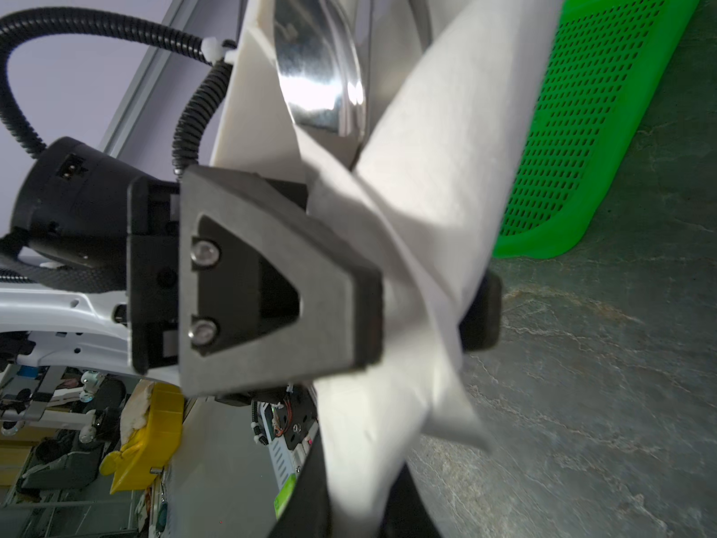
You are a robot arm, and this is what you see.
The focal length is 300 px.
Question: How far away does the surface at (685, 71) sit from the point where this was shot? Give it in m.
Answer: approximately 0.273 meters

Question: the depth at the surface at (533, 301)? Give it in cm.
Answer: approximately 29.9 centimeters

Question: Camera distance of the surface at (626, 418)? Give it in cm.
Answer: approximately 22.7 centimeters

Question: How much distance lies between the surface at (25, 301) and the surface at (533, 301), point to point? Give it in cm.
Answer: approximately 44.6 centimeters

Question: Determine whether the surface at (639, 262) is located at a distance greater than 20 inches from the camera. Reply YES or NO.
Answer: NO

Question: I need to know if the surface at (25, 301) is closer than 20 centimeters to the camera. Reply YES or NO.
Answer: NO

